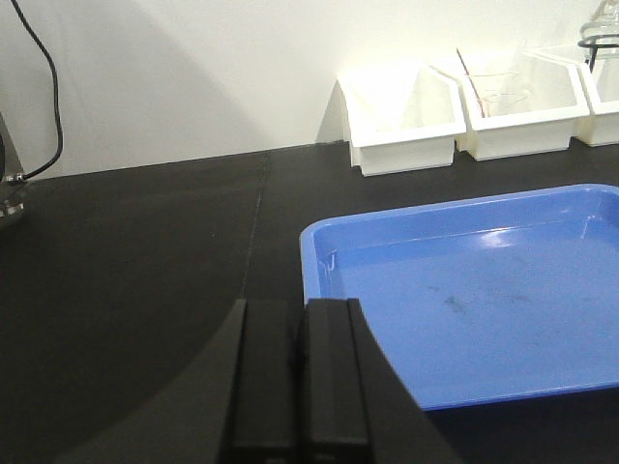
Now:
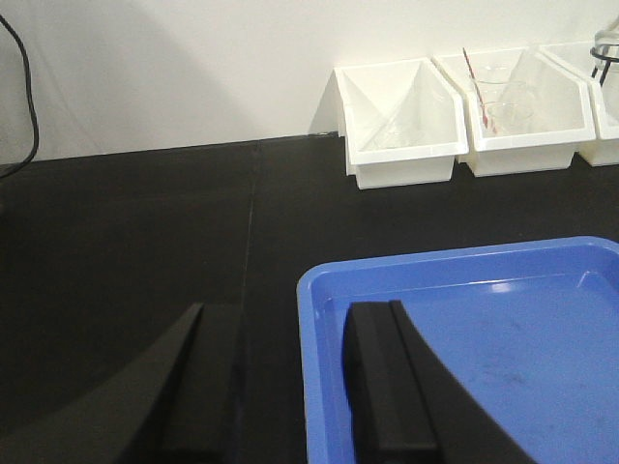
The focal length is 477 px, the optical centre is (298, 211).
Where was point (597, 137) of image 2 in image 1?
[590, 113]
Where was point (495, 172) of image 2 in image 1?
[496, 155]
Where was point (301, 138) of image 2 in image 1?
[308, 146]
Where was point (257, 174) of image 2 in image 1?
[266, 173]
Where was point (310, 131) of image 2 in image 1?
[317, 140]
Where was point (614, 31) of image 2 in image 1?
[597, 20]
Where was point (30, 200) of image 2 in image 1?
[51, 202]
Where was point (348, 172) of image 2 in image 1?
[353, 164]
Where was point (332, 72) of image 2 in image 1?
[336, 82]
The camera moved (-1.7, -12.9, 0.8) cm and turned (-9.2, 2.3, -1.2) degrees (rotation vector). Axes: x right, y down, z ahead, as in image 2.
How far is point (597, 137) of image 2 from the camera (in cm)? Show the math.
Same point in image 1: (590, 113)
Lens distortion: small
With the camera's turn undone = (590, 113) rotated by (9.2, -2.3, 1.2) degrees = (580, 39)
Parallax in y = 39 − 137 = -98 px
Pixels from centre = 39 − 211 = -172 px
Depth = (focal length × move down − pixels from centre × move ahead) ÷ parallax = (477 × (-12.9) − (-172) × 0.8) ÷ (-98) = (-6153.3 − (-137.6)) ÷ (-98) = -6015.7 ÷ (-98) = 61.4 cm
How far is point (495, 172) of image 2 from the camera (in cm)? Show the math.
Same point in image 1: (496, 155)
Lens distortion: small
With the camera's turn undone = (496, 155) rotated by (9.2, -2.3, 1.2) degrees = (482, 81)
Parallax in y = 81 − 172 = -91 px
Pixels from centre = 81 − 211 = -130 px
Depth = (focal length × move down − pixels from centre × move ahead) ÷ parallax = (477 × (-12.9) − (-130) × 0.8) ÷ (-91) = (-6153.3 − (-104)) ÷ (-91) = -6049.3 ÷ (-91) = 66.5 cm
